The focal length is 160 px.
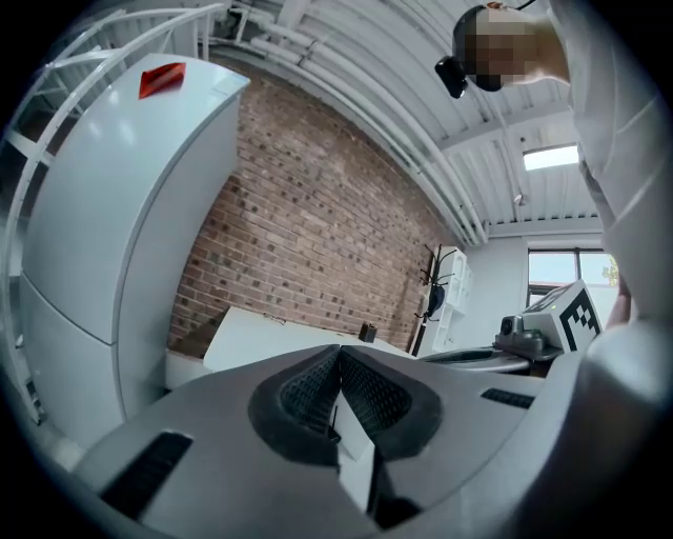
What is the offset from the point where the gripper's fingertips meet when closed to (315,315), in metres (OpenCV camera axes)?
(-0.171, 0.282, 0.980)

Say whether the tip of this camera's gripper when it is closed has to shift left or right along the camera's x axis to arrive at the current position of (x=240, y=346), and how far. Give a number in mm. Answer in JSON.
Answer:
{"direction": "left", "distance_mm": 339}

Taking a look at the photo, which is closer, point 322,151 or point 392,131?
point 322,151

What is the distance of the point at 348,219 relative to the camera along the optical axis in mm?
1211

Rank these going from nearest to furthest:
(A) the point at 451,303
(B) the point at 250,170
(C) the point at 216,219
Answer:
(C) the point at 216,219 → (B) the point at 250,170 → (A) the point at 451,303

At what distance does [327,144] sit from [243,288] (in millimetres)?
1234

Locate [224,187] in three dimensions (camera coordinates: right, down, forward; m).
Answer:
(-0.672, -0.470, 0.756)

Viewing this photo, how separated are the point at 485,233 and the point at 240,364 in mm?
3501

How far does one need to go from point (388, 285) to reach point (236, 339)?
130.3 cm

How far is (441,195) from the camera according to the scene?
5.899ft

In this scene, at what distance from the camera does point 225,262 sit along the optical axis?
0.788 meters

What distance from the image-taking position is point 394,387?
2.17 inches

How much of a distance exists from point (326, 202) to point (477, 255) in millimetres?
2859

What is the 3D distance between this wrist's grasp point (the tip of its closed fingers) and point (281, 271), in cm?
92.8

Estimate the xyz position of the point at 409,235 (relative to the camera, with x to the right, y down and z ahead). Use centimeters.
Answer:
(77.0, -35.6, 163.2)

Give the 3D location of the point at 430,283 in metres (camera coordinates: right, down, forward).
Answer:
(0.866, 0.150, 1.379)

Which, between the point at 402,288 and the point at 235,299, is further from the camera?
the point at 402,288

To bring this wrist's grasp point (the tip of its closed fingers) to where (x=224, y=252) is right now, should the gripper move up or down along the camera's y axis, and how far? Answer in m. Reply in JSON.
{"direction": "up", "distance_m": 0.142}

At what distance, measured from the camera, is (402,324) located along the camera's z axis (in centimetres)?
162.2

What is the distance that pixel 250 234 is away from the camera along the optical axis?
85.7cm

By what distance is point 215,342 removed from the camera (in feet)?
1.285

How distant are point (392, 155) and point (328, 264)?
1455 mm

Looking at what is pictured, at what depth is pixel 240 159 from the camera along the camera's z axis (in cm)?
78.2

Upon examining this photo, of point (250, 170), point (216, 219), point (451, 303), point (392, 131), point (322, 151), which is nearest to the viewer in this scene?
point (216, 219)

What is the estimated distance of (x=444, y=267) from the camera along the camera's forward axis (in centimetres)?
161.1

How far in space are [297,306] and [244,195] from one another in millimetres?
777
